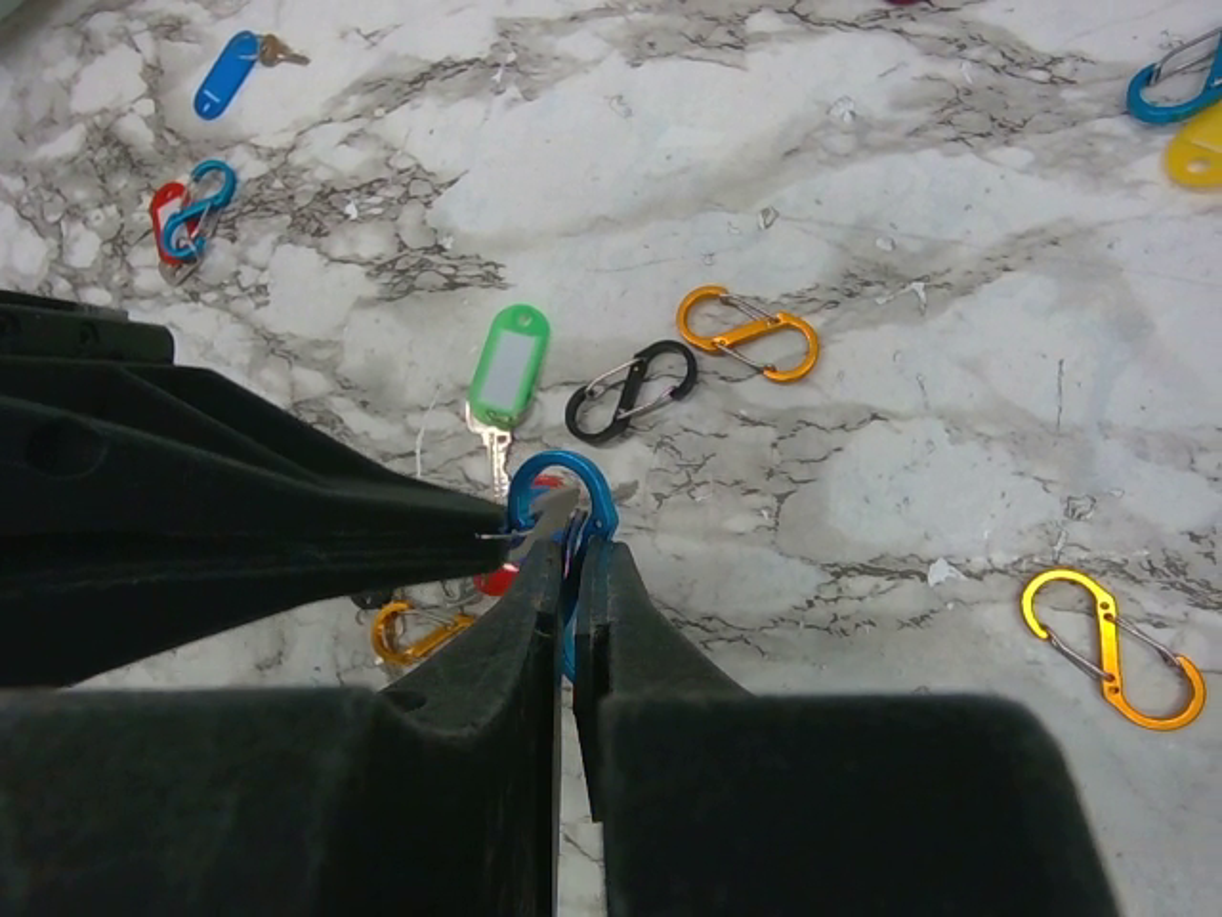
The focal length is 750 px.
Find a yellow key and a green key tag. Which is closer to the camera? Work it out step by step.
Yellow key: pixel (1194, 153), depth: about 22.0 cm
Green key tag: pixel (503, 386), depth: about 28.2 cm
Depths: 22.0 < 28.2
Closer: yellow key
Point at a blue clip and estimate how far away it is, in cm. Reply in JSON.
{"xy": [1148, 113], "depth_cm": 22.4}
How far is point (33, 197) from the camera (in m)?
0.413
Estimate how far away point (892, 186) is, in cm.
25.2
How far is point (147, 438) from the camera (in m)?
0.111
